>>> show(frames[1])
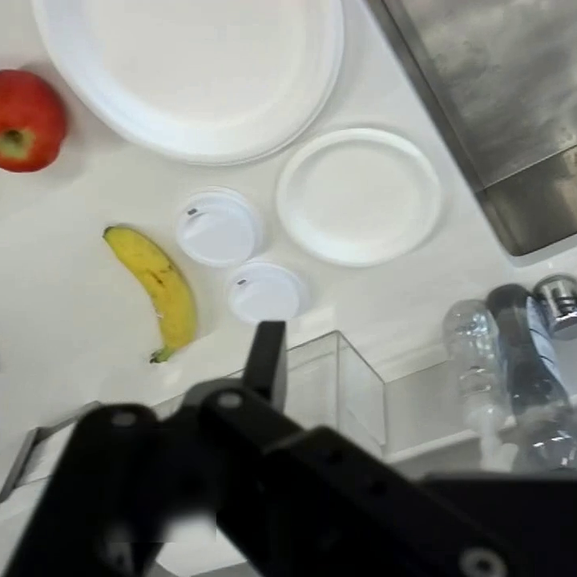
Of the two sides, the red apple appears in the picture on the left.
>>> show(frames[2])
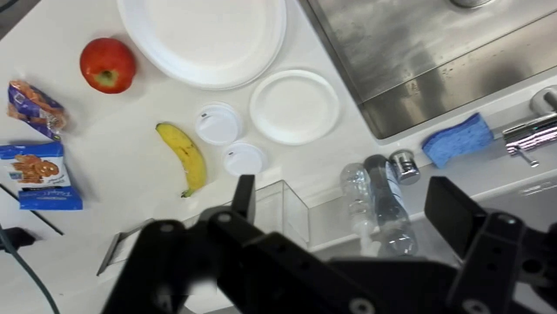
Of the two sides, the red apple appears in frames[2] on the left.
